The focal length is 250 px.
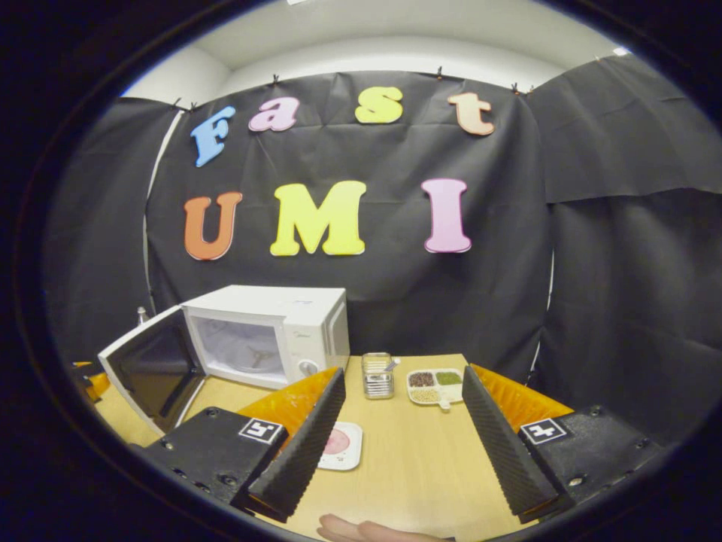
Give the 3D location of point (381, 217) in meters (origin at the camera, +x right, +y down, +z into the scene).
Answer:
(0.068, -0.206, 0.807)

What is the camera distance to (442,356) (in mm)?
713

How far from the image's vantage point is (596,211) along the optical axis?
0.463 meters

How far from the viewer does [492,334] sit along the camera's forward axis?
79.9 cm

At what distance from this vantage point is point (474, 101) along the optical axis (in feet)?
2.330

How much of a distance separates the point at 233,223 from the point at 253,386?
2.154 ft

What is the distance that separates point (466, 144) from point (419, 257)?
54.3 centimetres

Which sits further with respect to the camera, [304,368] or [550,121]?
[550,121]

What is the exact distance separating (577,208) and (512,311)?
0.510 meters

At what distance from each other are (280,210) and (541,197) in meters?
1.000

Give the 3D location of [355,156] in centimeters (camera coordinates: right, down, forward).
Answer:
(-3.4, -47.3, 80.0)

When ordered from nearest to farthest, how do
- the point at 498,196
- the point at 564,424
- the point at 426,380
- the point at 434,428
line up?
the point at 564,424 → the point at 434,428 → the point at 426,380 → the point at 498,196

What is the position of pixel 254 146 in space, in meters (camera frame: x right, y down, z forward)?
(-0.462, -0.576, 0.808)

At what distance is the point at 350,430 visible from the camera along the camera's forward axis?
0.381m

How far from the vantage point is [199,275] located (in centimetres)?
84.9

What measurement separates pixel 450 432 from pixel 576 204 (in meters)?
0.876

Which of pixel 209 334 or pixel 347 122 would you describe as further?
pixel 347 122

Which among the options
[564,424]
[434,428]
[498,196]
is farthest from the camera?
[498,196]

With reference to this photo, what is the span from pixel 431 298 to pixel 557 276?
1.670 ft

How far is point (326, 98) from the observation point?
2.532ft

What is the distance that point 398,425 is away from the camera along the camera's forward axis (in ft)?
1.308

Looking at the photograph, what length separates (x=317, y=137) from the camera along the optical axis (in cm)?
79.7
